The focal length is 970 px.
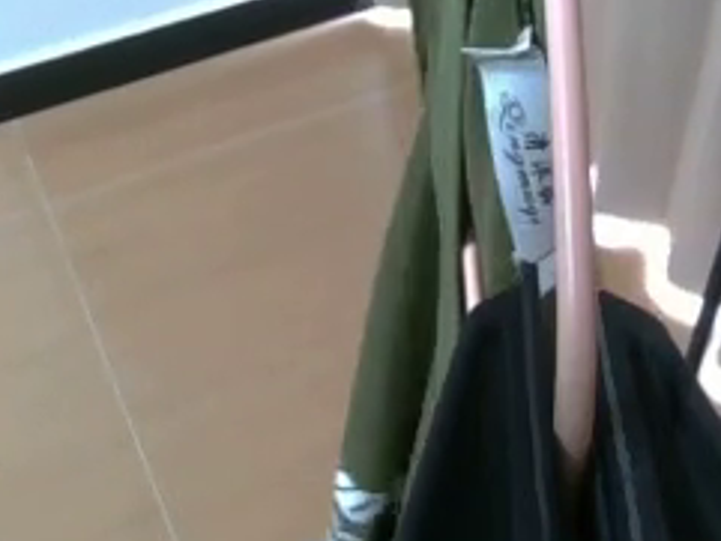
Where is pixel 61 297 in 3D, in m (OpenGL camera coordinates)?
(-0.463, -0.046, -1.603)

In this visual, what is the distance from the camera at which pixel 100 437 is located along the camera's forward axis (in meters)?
1.403

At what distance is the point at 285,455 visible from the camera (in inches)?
52.57

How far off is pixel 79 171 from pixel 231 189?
0.949 feet

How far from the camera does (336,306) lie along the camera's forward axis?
1.503 metres

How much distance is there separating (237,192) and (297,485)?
599 mm

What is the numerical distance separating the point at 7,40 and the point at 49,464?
2.938 ft

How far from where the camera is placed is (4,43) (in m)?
1.922

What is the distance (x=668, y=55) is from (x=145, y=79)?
1117 millimetres

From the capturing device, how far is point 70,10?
1943 millimetres

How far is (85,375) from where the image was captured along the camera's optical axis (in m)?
1.486

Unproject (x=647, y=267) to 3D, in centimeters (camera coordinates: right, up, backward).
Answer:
(43.1, 0.5, -142.7)

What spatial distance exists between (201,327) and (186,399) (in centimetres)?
13.2

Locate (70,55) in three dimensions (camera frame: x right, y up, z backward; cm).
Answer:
(-53.0, 39.5, -193.6)

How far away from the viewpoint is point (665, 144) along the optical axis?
1.281m

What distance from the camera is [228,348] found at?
1482mm

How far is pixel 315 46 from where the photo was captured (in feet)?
6.416

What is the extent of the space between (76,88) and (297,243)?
635 millimetres
